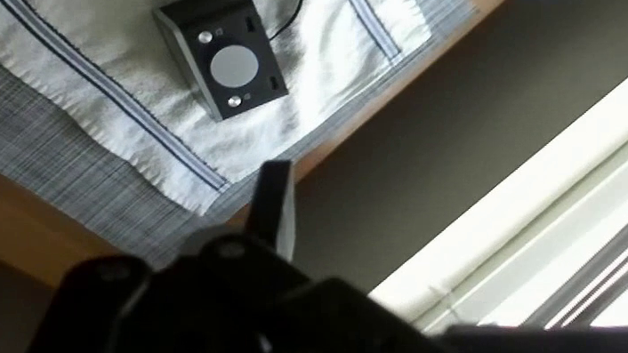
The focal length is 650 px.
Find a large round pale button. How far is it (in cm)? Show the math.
Location: (235, 60)
Edge pixels: (210, 66), (258, 66)
Size in pixels = 258 − 210 = 48 px
Physical size ≈ 3.9 cm
Depth = focal length × physical size ÷ size in pixels = 650 × 3.9 ÷ 48 = 52.8 cm
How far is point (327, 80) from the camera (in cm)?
65.1
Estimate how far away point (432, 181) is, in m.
0.673
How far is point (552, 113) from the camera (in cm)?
63.5
